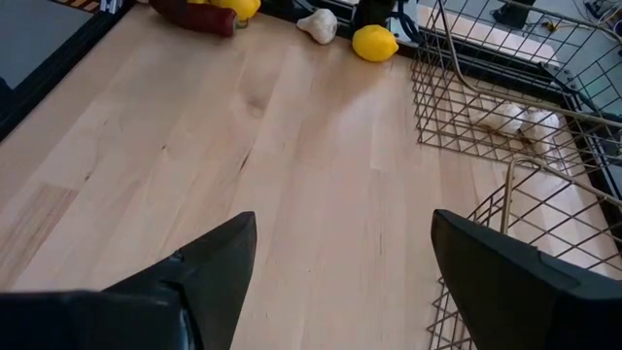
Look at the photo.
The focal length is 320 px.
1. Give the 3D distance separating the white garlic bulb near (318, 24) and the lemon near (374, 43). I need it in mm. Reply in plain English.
That's roughly 91 mm.
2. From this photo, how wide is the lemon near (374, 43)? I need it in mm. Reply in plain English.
I'd estimate 61 mm.
